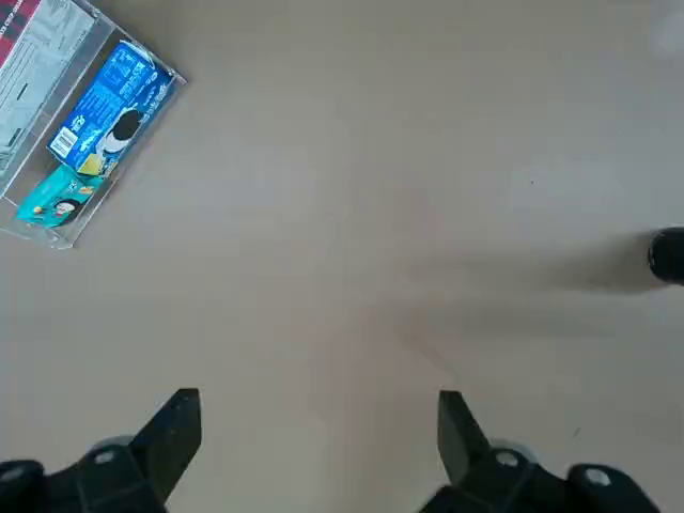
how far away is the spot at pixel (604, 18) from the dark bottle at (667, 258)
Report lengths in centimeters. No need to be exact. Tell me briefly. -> Straight line: 35 centimetres.
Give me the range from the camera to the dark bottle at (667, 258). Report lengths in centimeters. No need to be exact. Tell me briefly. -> Roughly 58 centimetres from the viewpoint.
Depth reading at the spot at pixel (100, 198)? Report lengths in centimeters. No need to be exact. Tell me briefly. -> I'd estimate 62 centimetres.
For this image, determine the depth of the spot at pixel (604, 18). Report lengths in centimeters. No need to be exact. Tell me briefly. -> 58 centimetres or so.
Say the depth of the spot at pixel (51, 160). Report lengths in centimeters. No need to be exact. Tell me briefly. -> I'd say 57 centimetres.
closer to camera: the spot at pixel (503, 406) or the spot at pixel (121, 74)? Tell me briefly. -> Pretty sure it's the spot at pixel (121, 74).
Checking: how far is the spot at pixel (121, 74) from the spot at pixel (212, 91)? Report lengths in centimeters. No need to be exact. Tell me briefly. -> Close to 12 centimetres.
